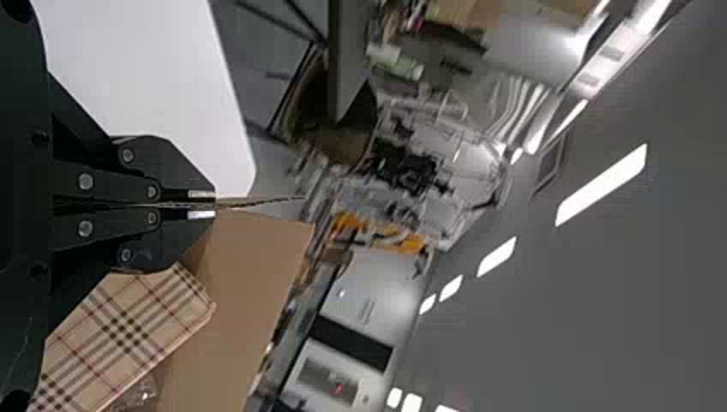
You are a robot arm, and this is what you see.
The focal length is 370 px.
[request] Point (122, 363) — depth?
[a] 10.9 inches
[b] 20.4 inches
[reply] b
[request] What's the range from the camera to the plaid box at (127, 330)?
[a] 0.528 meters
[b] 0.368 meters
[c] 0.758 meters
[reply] a
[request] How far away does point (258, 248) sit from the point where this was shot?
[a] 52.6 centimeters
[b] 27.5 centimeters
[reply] a
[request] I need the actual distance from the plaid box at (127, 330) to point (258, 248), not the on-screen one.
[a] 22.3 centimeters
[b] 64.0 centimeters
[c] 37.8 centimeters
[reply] a
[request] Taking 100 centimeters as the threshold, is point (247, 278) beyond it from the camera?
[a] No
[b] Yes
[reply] a
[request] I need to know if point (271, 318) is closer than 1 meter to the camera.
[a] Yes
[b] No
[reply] a
